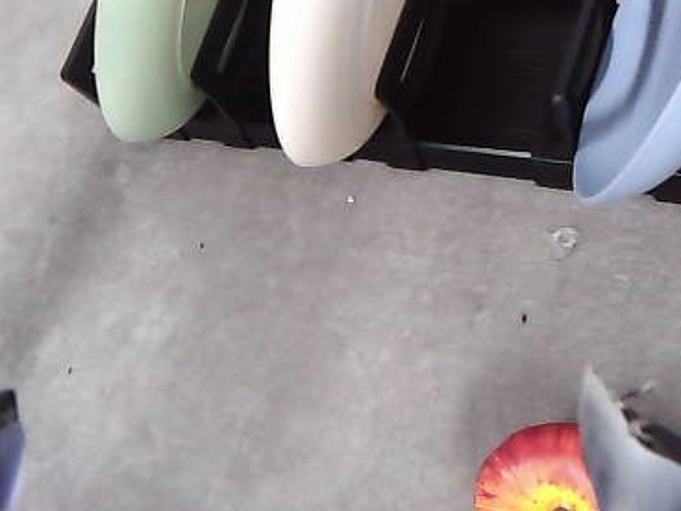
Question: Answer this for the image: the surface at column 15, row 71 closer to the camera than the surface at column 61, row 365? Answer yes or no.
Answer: no

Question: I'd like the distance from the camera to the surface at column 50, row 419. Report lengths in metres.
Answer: 0.533 m

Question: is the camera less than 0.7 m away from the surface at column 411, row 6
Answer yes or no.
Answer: yes

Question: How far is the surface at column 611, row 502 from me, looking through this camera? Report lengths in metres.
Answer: 0.124 m

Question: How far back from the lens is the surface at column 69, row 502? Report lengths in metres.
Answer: 0.501 m

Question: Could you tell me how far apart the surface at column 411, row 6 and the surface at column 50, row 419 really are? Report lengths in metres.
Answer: 0.340 m

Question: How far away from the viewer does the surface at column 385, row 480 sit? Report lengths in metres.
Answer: 0.416 m

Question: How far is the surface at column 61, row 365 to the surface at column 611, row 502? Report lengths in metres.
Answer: 0.479 m

